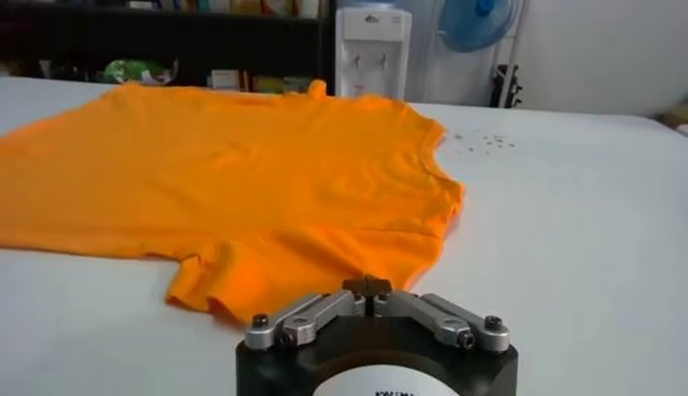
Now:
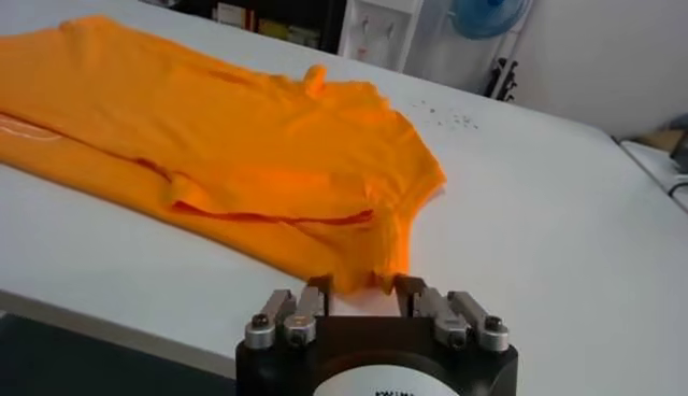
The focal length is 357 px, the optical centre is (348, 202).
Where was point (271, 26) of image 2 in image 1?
[265, 81]
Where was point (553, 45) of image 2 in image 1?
[550, 42]
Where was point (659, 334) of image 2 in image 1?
out of view
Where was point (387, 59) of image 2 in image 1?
[385, 90]
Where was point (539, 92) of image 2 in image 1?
[545, 90]
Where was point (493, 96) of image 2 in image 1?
[501, 104]
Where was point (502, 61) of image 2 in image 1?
[502, 68]
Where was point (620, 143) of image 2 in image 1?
[677, 129]
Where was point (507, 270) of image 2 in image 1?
[632, 333]
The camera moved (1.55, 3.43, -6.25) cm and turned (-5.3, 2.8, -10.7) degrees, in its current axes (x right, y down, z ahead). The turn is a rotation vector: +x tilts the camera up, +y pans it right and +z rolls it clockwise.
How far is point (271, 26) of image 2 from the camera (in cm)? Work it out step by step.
Same point in image 1: (265, 81)
Lens distortion: small
With the camera's turn undone = (265, 81) rotated by (5.3, -2.8, 10.7) degrees = (271, 26)
Disparity in x = 271 - 271 = 0 px, too small to triangulate
Estimated depth ~ 177.3 cm
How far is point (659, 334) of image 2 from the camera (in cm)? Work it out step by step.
Same point in image 1: out of view, so can't triangulate
Estimated depth ~ 28.2 cm
